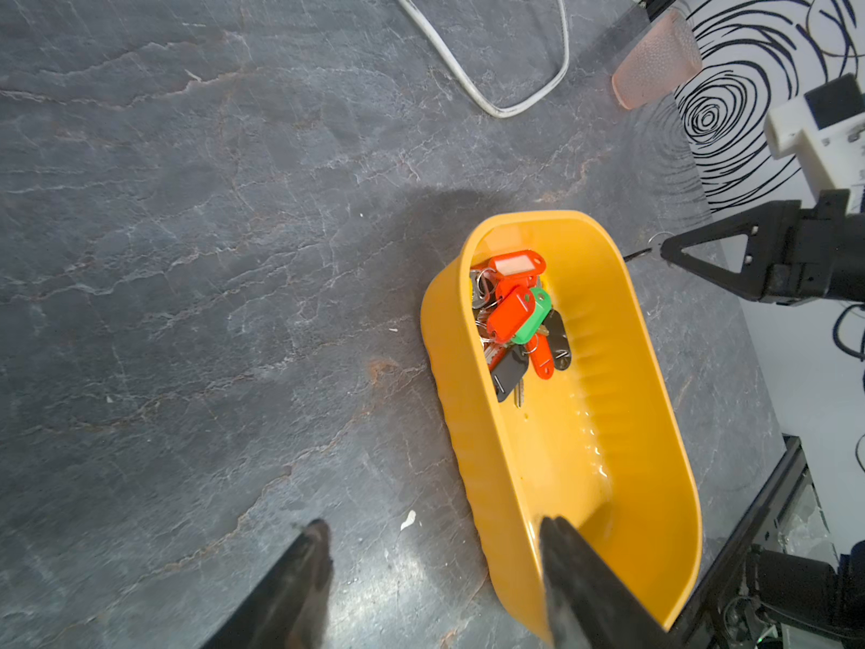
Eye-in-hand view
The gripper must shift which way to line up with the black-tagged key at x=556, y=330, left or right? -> Right
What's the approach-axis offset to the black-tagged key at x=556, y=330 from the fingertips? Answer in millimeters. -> Approximately 202 mm
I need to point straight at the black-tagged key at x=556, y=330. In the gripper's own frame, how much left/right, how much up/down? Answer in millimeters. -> Right: 98 mm, down: 48 mm
